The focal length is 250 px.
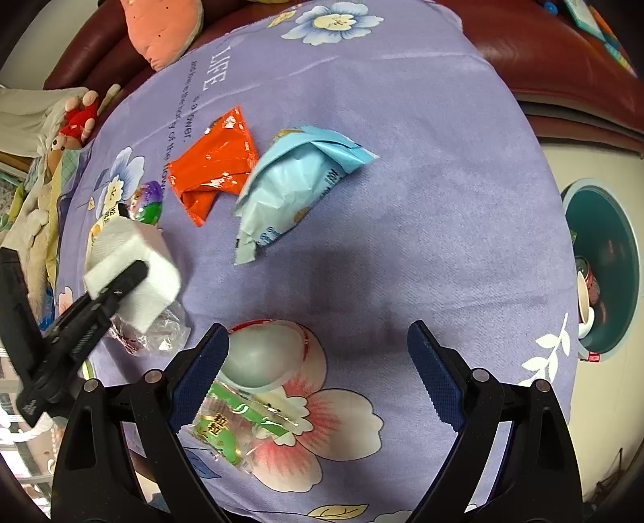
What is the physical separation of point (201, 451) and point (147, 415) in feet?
0.693

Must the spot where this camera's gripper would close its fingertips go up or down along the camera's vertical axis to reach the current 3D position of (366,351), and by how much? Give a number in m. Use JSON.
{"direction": "down", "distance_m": 0.026}

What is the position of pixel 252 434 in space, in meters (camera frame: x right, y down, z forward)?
(-0.057, 0.152, 0.169)

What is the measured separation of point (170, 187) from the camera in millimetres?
236

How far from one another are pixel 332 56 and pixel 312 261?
22.7 centimetres

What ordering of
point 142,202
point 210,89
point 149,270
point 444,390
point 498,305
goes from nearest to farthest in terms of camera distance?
1. point 444,390
2. point 498,305
3. point 149,270
4. point 142,202
5. point 210,89

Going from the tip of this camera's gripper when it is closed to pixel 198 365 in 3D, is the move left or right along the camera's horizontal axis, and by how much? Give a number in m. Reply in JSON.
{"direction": "left", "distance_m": 0.047}

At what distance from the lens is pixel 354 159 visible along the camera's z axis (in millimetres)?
136

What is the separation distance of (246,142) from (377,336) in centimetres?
17.9

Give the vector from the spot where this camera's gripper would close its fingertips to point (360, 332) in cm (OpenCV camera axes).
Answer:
(2.7, 1.3, 3.1)

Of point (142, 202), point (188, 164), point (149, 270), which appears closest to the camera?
point (149, 270)

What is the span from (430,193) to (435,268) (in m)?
0.054

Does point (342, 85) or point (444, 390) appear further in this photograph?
point (342, 85)

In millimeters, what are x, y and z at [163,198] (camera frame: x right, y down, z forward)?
(-177, -70, 237)

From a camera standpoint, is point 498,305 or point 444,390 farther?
point 498,305

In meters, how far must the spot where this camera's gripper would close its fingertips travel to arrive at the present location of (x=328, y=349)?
0.044

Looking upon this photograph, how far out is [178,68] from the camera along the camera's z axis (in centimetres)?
29.2

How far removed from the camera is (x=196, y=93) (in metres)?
0.260

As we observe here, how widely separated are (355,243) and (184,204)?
5.97 inches

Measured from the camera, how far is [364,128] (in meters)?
0.180

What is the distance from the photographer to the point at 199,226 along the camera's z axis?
212 mm

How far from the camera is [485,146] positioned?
151 millimetres

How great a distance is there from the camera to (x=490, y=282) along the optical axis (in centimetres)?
14.0

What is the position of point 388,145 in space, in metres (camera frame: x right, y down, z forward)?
(0.054, -0.089, 0.173)

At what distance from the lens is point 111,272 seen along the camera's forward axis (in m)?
0.137

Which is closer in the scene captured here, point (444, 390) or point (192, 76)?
point (444, 390)

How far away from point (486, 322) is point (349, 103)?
20.8cm
